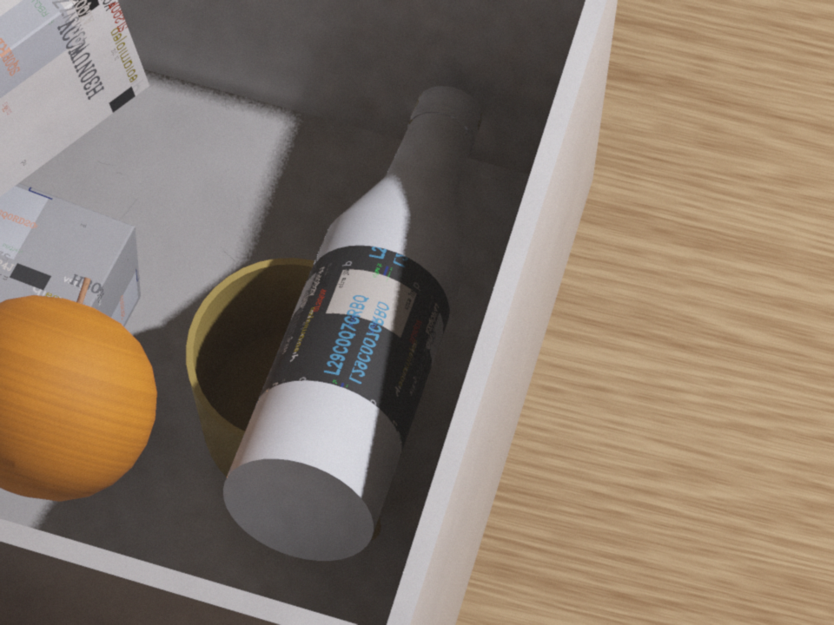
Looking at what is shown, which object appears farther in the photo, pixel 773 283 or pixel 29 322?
pixel 773 283

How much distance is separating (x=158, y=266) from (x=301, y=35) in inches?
5.15

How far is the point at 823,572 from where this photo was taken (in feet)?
3.672

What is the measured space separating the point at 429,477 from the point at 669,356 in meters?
0.125

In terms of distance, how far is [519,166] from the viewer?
1.184 meters

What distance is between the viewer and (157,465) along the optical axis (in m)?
1.136

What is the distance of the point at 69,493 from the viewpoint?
94.7 cm

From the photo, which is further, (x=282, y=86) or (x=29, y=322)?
(x=282, y=86)

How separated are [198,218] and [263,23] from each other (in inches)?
4.15

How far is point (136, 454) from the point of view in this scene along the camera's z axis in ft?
3.146

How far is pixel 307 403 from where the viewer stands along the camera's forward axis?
0.964 meters

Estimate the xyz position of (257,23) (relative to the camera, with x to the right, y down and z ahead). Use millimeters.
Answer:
(-71, -129, 1130)

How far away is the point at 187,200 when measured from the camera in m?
1.185

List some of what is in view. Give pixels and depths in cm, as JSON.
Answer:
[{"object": "bottle", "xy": [359, 349], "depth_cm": 98.3}]

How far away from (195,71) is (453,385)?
0.197m

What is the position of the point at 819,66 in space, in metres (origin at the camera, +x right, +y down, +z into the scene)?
(0.193, -0.118, 1.213)

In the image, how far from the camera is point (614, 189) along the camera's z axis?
118.9 centimetres

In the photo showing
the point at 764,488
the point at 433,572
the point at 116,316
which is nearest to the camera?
the point at 433,572
